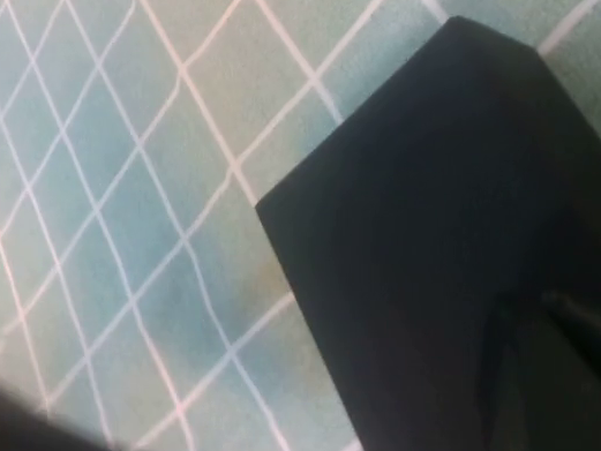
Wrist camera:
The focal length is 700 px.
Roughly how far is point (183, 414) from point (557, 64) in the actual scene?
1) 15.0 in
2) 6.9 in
2
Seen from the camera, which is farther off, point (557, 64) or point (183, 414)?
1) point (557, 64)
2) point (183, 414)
2
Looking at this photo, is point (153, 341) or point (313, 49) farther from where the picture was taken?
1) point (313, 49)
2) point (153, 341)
2
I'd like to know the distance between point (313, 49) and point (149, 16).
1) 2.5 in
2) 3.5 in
2
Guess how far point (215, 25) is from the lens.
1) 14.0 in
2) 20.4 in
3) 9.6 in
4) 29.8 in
3
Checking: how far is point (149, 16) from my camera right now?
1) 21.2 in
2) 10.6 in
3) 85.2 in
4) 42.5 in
2
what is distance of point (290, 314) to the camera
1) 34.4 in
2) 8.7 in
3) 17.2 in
2
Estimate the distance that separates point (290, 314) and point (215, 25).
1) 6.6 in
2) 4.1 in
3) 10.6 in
2
